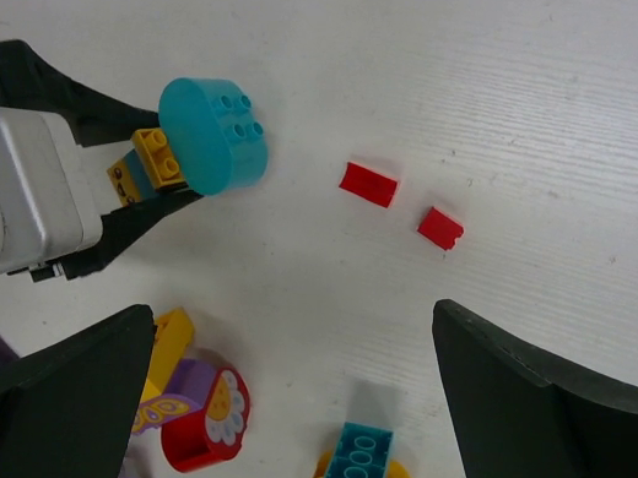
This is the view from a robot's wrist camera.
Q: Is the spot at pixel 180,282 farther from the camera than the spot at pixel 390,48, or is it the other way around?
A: the spot at pixel 180,282
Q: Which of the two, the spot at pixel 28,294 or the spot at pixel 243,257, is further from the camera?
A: the spot at pixel 28,294
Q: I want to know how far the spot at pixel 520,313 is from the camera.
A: 27.4 cm
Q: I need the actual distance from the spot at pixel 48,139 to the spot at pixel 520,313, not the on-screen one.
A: 24.7 cm
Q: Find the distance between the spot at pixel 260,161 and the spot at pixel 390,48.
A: 9.5 cm
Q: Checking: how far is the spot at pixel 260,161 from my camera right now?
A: 27.1 cm
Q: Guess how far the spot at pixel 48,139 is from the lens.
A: 16.8 cm
